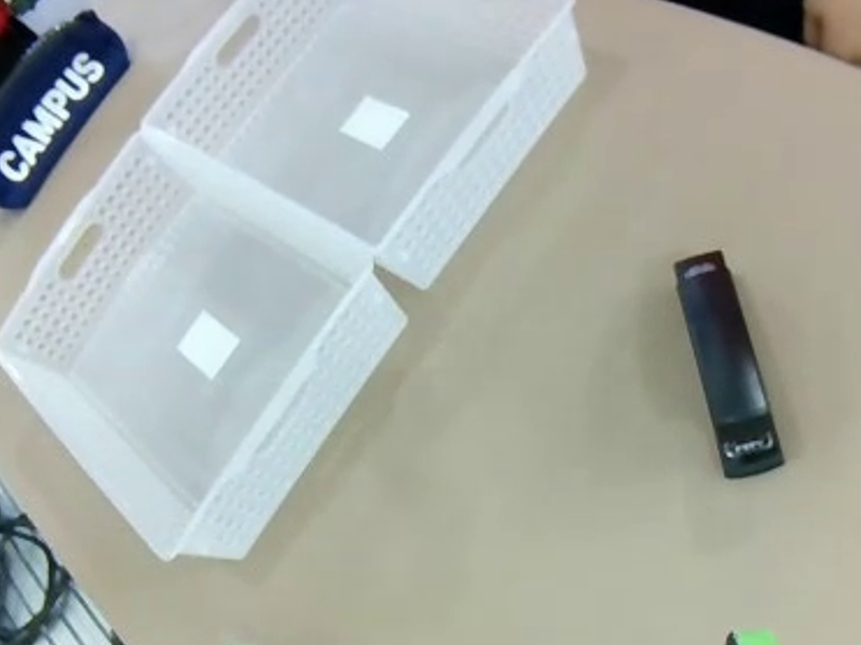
The stapler measures 0.030 metres across.
The estimate for the length of the stapler is 0.119 metres.
